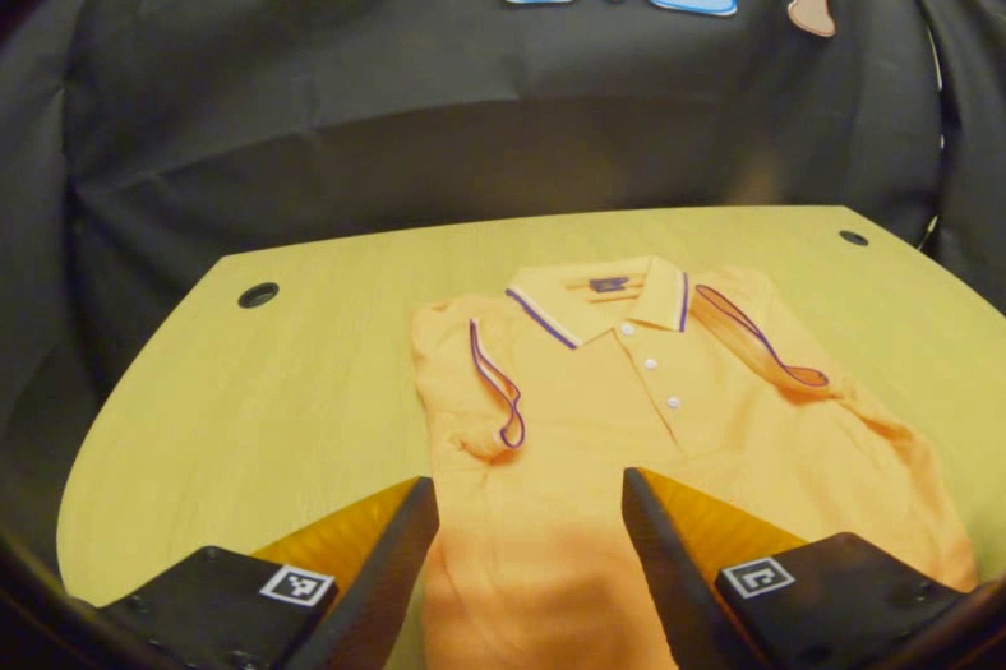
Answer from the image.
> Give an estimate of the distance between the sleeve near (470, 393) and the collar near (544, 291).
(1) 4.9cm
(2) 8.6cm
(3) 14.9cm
(3)
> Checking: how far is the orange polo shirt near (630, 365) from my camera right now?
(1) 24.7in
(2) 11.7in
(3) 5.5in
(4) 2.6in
(2)
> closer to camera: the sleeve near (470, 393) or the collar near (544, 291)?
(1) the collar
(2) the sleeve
(2)
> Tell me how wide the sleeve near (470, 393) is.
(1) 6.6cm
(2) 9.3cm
(1)
